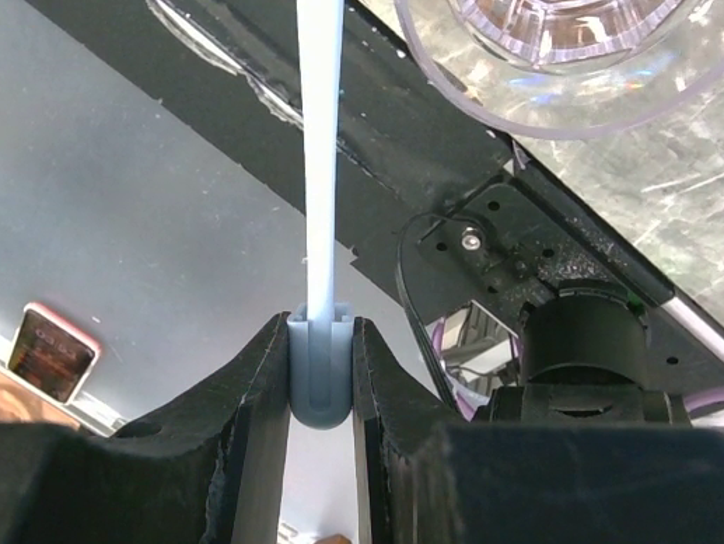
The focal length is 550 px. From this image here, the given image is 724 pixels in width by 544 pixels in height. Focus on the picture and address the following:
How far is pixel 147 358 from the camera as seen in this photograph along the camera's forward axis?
0.491 meters

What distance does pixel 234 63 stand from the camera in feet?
0.920

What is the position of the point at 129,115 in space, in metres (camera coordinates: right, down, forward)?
(-0.139, -0.094, 0.321)

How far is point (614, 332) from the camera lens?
0.274 m

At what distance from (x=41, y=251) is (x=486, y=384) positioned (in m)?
0.361

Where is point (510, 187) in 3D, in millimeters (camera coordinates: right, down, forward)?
(75, -43, 281)

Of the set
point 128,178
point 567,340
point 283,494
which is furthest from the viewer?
point 128,178

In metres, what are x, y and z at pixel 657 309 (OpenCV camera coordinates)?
(0.161, 0.020, 0.305)

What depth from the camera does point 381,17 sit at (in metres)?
0.251

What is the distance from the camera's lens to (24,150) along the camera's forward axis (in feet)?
1.197

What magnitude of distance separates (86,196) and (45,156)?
0.037m

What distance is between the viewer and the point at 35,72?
0.320m

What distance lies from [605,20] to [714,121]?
9.4cm

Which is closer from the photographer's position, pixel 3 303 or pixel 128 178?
pixel 128 178

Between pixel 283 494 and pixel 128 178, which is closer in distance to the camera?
pixel 283 494

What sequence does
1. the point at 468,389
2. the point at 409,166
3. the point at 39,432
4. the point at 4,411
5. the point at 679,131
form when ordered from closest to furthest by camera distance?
1. the point at 39,432
2. the point at 679,131
3. the point at 409,166
4. the point at 468,389
5. the point at 4,411

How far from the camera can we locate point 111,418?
23.38 inches

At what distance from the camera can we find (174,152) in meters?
0.330

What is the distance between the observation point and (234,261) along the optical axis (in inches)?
14.85

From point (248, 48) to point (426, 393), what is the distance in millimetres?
238

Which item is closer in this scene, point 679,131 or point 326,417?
point 326,417

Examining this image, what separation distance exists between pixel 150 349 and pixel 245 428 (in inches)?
17.40

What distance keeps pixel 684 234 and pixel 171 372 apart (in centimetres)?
41.3
